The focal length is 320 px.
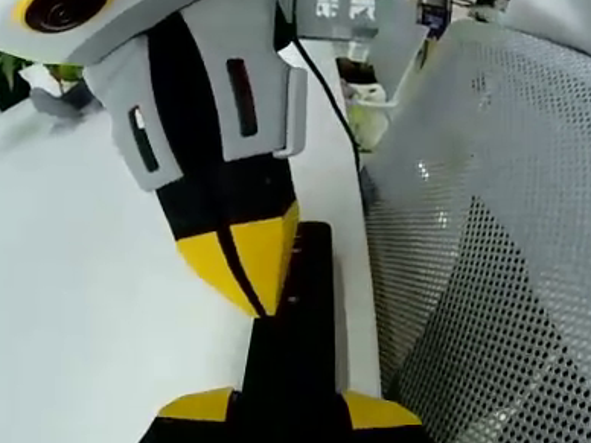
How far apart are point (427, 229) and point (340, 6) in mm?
6431

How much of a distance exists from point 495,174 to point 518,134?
0.100ft

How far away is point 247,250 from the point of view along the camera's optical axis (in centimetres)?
11.2

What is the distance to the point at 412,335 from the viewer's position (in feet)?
0.598

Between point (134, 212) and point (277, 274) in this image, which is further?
point (134, 212)

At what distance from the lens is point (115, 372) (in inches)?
4.94

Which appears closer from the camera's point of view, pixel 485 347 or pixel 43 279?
pixel 485 347

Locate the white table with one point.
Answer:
(17, 343)

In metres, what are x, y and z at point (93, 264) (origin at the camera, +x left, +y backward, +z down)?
(0.135, -0.184, 0.027)

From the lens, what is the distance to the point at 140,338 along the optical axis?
0.469 feet

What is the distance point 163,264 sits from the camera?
18.7 centimetres

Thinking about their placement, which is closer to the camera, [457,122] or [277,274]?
[277,274]

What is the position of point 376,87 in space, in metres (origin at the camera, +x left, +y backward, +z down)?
(-0.302, -1.102, -0.500)

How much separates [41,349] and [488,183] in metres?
0.285

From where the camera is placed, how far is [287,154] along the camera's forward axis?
99 millimetres

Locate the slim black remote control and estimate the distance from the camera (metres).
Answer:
(293,343), 0.122 metres

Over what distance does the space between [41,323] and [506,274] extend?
10.68 inches

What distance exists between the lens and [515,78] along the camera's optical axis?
162 mm

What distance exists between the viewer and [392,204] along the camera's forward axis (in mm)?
246
